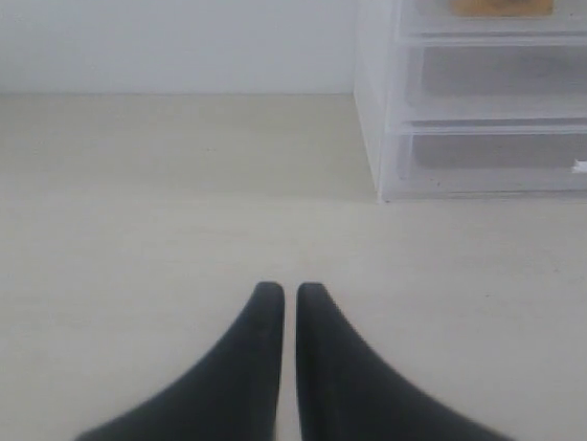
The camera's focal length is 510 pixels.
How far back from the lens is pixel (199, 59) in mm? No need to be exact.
673mm

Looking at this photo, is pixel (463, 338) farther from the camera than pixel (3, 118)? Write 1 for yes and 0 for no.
0

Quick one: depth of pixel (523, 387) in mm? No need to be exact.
316mm

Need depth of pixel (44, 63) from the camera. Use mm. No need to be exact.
687mm

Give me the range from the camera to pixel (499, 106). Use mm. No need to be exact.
445mm

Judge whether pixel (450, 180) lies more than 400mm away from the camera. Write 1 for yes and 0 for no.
1

